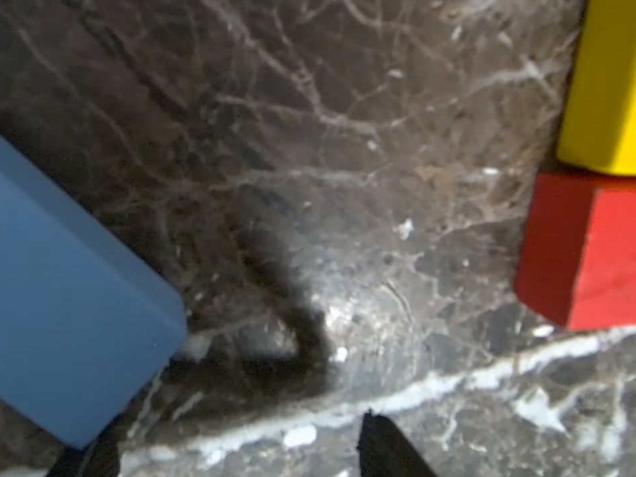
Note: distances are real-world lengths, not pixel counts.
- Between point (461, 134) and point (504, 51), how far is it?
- 1.8 centimetres
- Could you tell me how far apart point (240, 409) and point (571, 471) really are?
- 10.1 centimetres
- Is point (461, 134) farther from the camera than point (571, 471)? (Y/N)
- N
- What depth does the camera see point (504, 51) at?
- 10.0 centimetres
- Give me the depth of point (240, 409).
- 10.5 centimetres
